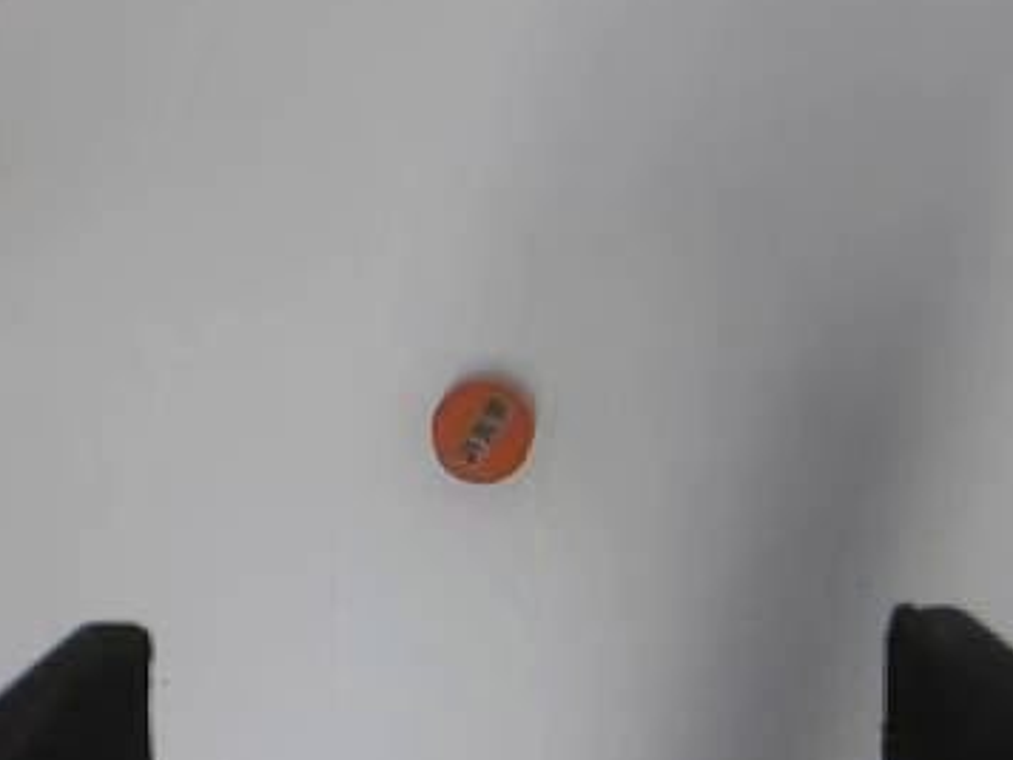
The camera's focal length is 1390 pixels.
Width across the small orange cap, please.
approx. 0.028 metres
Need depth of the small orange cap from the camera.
approx. 0.383 metres
